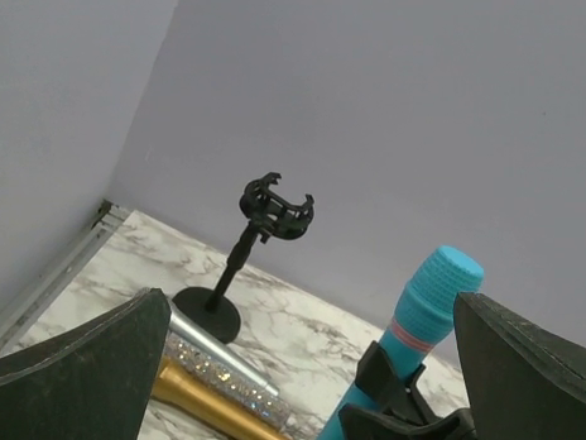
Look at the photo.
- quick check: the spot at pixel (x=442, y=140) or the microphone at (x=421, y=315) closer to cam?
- The microphone at (x=421, y=315).
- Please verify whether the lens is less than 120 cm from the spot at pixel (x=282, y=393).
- Yes.
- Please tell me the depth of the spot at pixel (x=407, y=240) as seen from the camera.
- 88.9 cm.
